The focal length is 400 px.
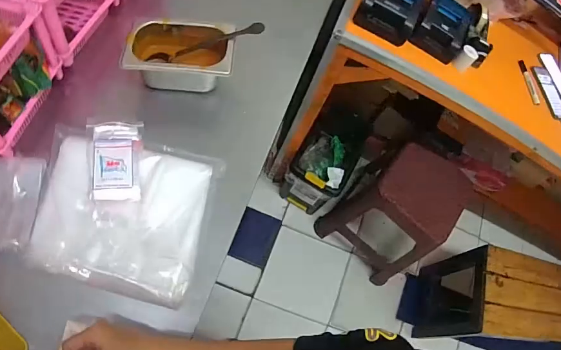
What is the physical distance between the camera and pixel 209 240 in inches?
23.10

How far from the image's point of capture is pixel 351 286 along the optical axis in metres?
1.485

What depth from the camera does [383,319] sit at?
1441 mm

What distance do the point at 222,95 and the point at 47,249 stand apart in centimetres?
40.0

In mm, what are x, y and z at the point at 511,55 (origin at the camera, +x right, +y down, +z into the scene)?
(650, -344, 947)

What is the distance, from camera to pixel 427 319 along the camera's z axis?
4.554 feet

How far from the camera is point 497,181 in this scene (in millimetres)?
1328

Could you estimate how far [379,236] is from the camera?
154.2 centimetres

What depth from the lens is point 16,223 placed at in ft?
1.691

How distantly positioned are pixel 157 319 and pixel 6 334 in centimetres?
23.4

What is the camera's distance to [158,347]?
0.388 m

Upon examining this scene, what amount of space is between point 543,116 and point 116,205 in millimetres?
1015

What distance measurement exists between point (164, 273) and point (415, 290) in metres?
1.191

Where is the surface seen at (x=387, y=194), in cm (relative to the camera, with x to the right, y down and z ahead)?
(31.1, 5.3, 112.3)

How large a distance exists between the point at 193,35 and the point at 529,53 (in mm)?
962

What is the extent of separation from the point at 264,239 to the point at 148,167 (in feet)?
3.017

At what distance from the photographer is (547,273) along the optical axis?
114.2 centimetres

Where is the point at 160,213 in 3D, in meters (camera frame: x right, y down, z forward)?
(-0.174, 0.055, 0.560)
